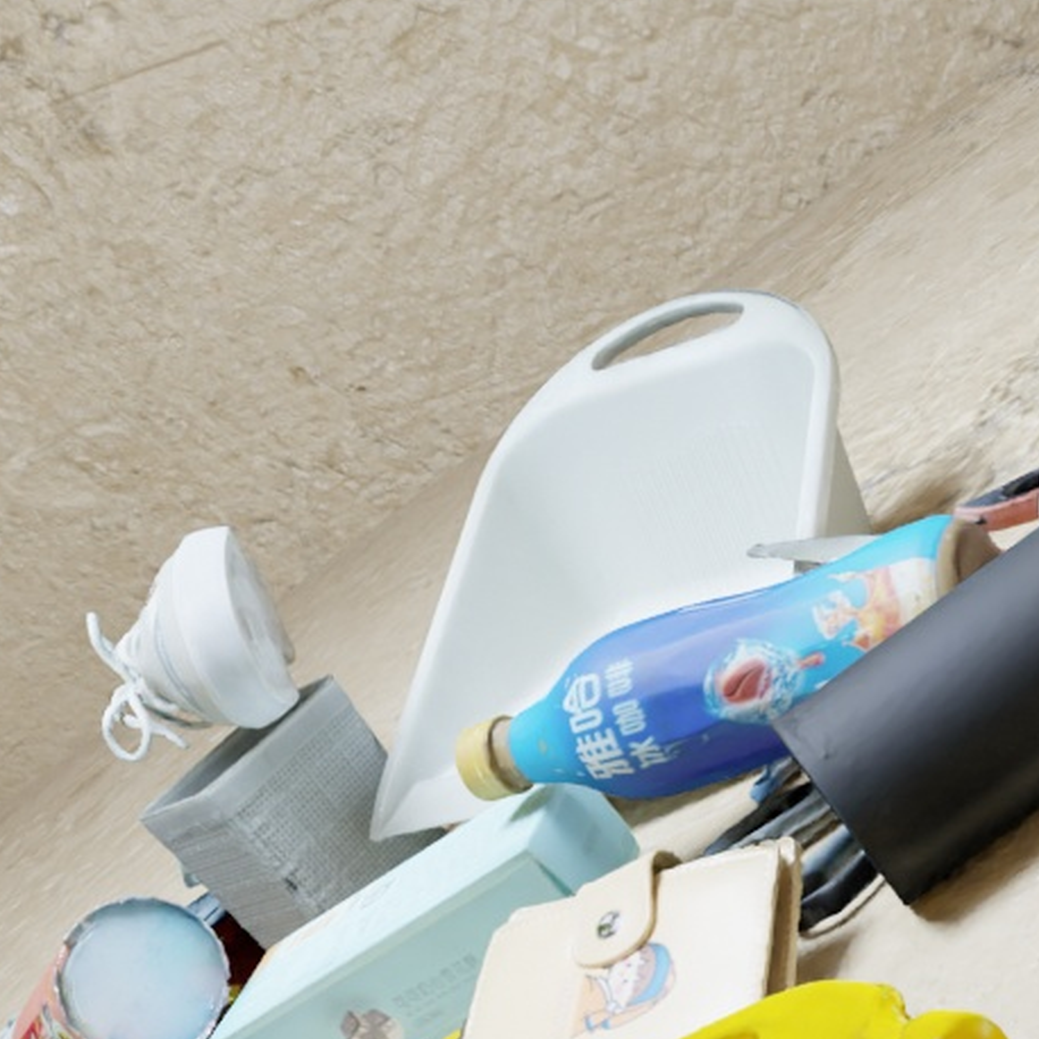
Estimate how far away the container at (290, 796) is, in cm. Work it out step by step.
Edge pixels: (186, 882), (386, 751)
Real size ≈ 11.1 cm
Size in pixels = √((386 − 186)² + (882 − 751)²) = 239 px
Focal length ≈ 2080 px
Distance from the camera = focal length × real size / size in pixels = 2080 × 11.1 / 239 = 96.6 cm
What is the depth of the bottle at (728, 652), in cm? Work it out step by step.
Edge pixels: (456, 755), (996, 556)
Real size ≈ 20.3 cm
Size in pixels = √((996 − 456)² + (755 − 556)²) = 576 px
Distance from the camera = focal length × real size / size in pixels = 2080 × 20.3 / 576 = 73.3 cm
